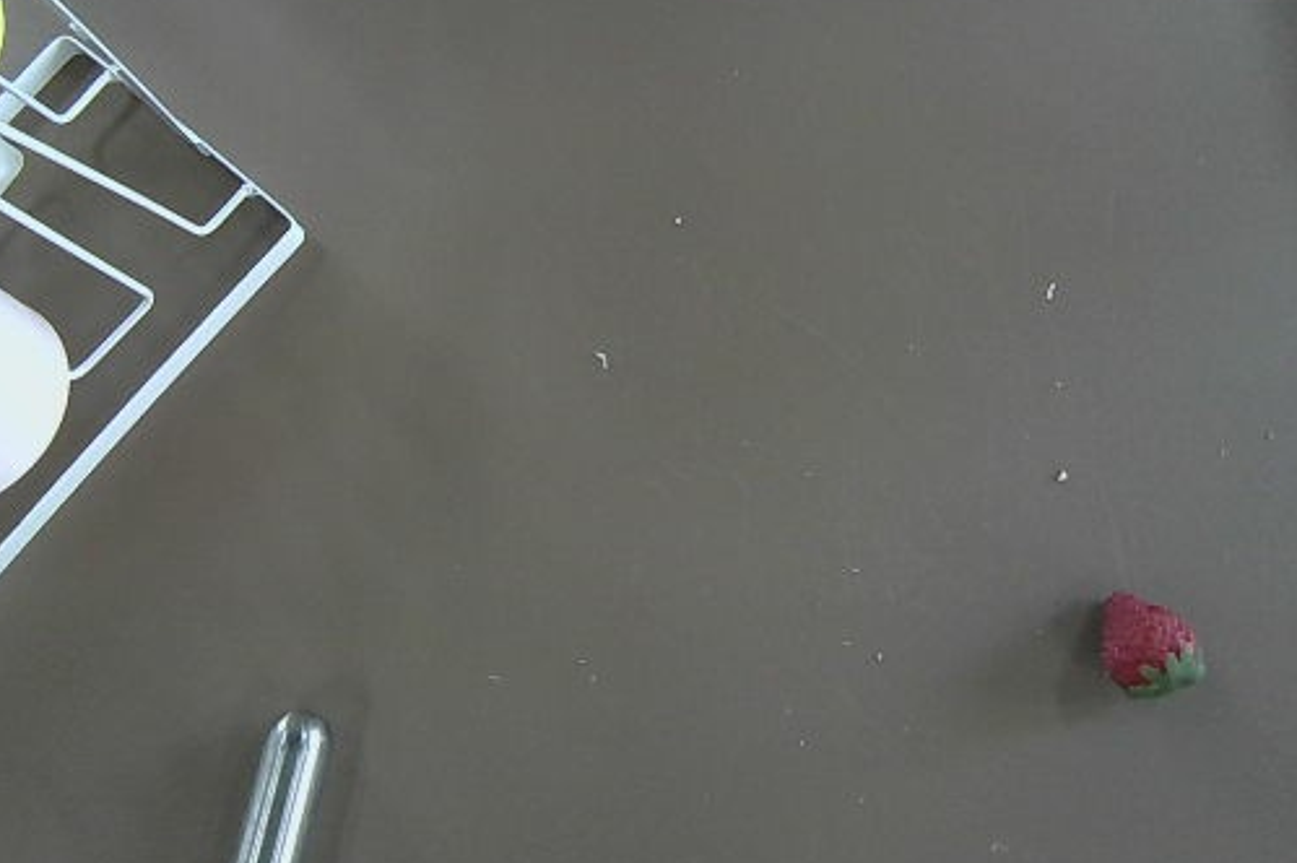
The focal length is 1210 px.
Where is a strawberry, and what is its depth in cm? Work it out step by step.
Position in the image: (1147, 645)
Edge pixels: (1151, 604), (1151, 695)
Span in pixels = 695 - 604 = 91 px
Real span ≈ 3.0 cm
Distance = focal length · real span / span in pixels = 1210 · 3.0 / 91 = 39.9 cm
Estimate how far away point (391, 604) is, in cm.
44.6
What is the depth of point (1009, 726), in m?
0.432
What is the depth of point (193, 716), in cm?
43.7
